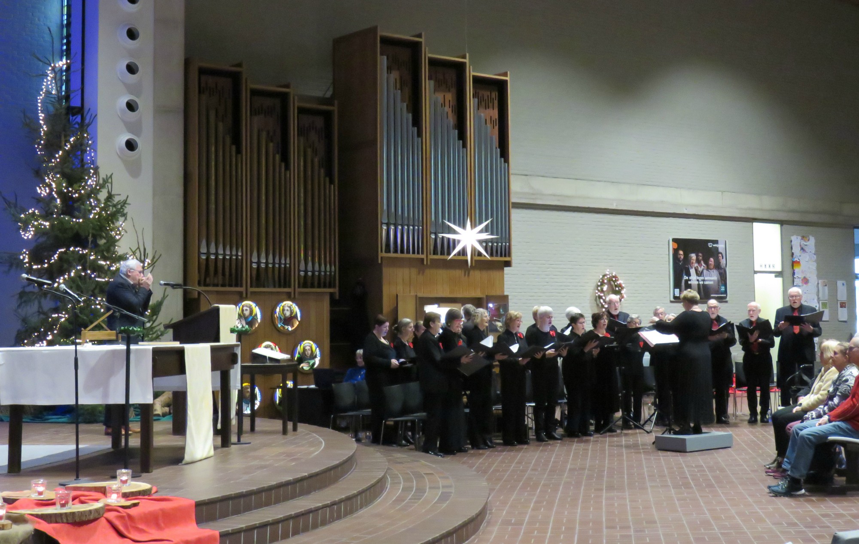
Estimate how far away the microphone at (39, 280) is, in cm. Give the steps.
Edge pixels: (20, 276), (52, 285)
True size parallel to the image plane ≈ 18.1 cm
Apparent size = √((52 − 20)² + (285 − 276)²) = 33 px
Focal length ≈ 880 px
Distance = focal length × true size / apparent size = 880 × 18.1 / 33 = 482.7 cm
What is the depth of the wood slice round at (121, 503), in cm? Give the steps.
Edge pixels: (99, 502), (138, 504)
True size parallel to the image plane ≈ 18.3 cm
Apparent size = √((138 − 99)² + (504 − 502)²) = 39 px
Distance = focal length × true size / apparent size = 880 × 18.3 / 39 = 412.9 cm
